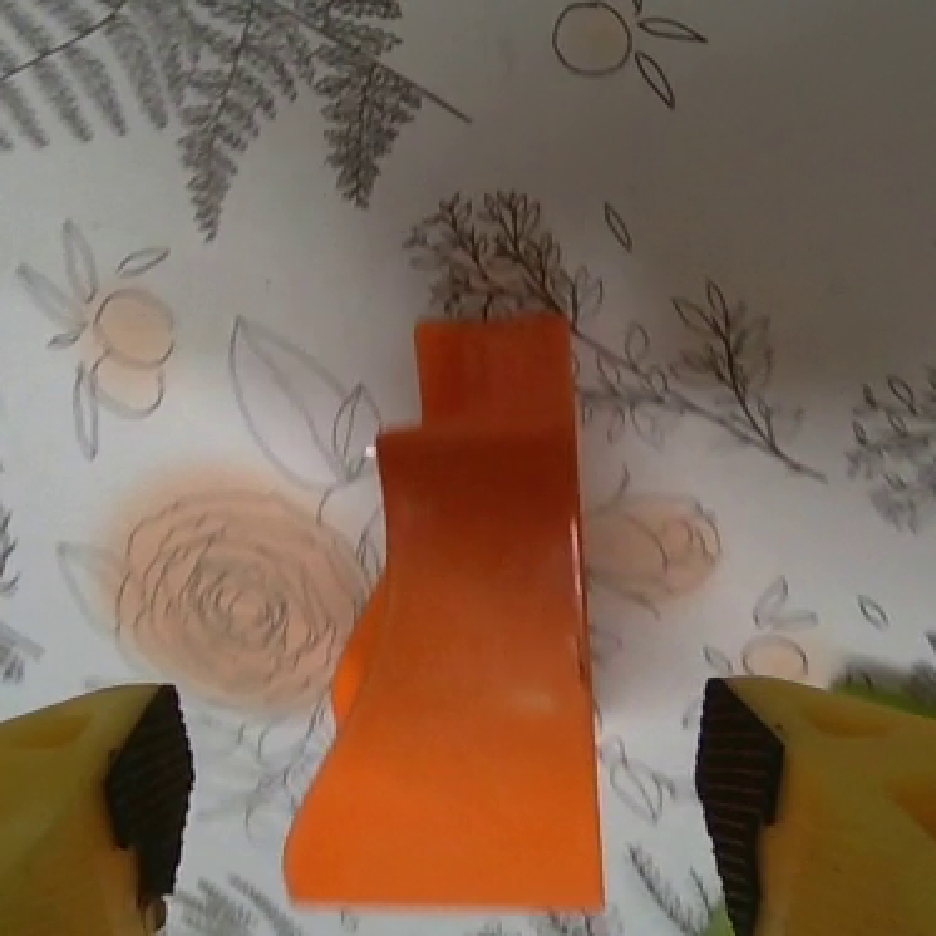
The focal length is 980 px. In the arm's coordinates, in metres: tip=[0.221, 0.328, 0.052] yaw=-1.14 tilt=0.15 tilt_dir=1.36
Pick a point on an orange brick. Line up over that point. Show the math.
Orange brick: at (478, 606)
Where the gripper would land: (455, 667)
Error right in the picture ≈ 0.002 m
Error up in the picture ≈ 0.008 m
Picture right, in the arm's axes = (cos(yaw), sin(yaw)) = (cos(-1.14), sin(-1.14)) = (0.418, -0.909)
Picture up, in the arm's axes = (-sin(yaw), cos(yaw)) = (0.909, 0.418)
Move = error right · picture right + error up · picture up = 0.002 · (0.418, -0.909) + 0.008 · (0.909, 0.418) = (0.008, 0.002) m
Target = tip + move = (0.221, 0.328) + (0.008, 0.002) = (0.229, 0.330) m
Distance to move = √(0.008² + 0.002²) = 0.008 m
Lined up before the move (within 0.02 m)? 0.008 < 0.02, so yes
